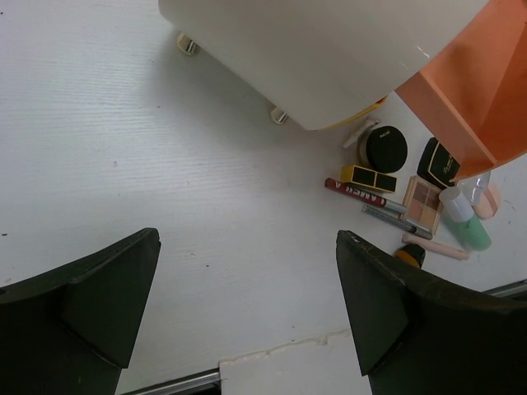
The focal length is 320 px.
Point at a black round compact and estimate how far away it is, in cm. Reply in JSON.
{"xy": [381, 147], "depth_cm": 41.5}
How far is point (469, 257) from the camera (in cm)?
51.5
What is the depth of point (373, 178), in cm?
41.6
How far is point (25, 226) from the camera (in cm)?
29.8
